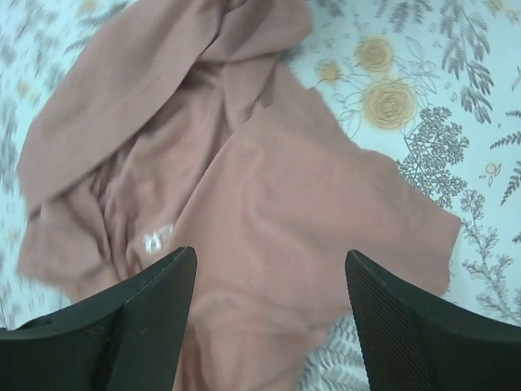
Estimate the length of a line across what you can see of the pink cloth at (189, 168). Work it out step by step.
Actual size: about 27.9 cm
Endpoints: (87, 46), (327, 333)
Size in pixels = sqrt((327 - 87)^2 + (333 - 46)^2) = 374 px
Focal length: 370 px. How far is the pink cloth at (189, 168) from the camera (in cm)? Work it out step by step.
Distance from the camera = focal length * actual size / size in pixels = 370 * 27.9 / 374 = 27.6 cm
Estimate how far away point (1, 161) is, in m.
0.325
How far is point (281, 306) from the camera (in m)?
0.241
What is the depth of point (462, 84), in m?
0.278
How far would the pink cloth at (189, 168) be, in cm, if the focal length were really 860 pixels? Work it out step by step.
Distance from the camera = focal length * actual size / size in pixels = 860 * 27.9 / 374 = 64.2 cm
